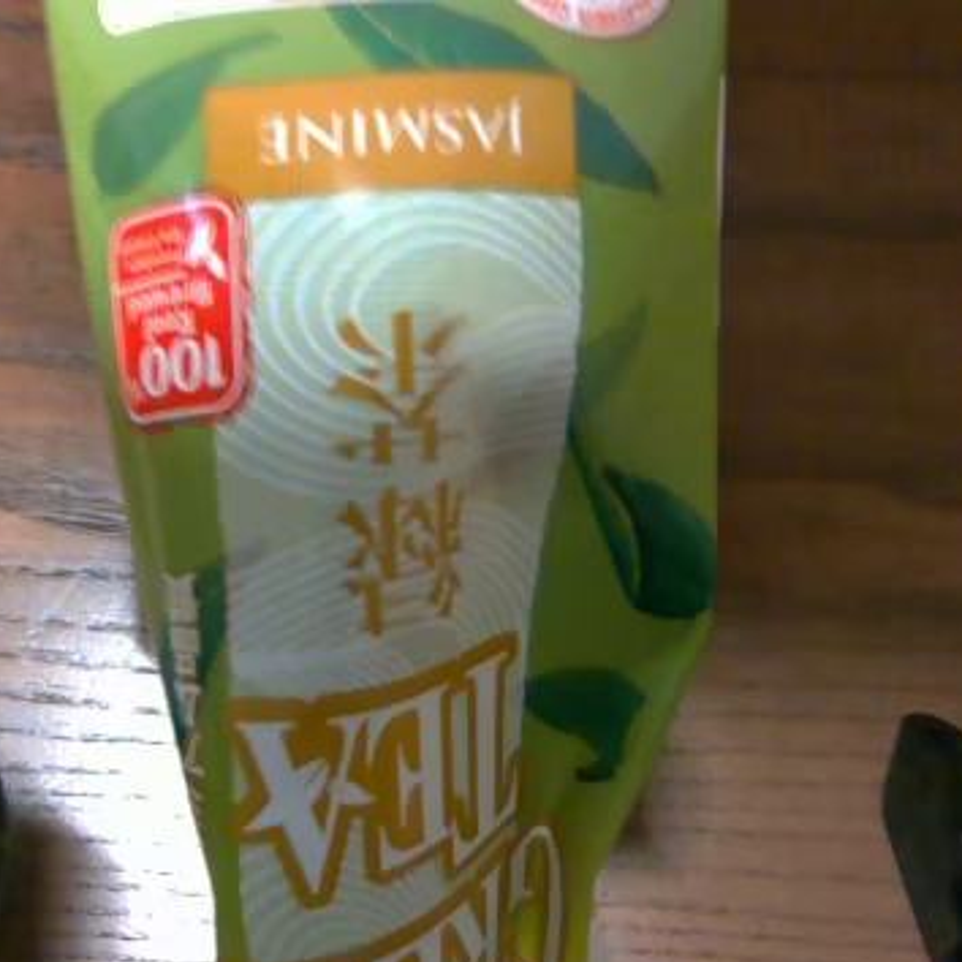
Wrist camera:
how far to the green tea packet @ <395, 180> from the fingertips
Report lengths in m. 0.065 m
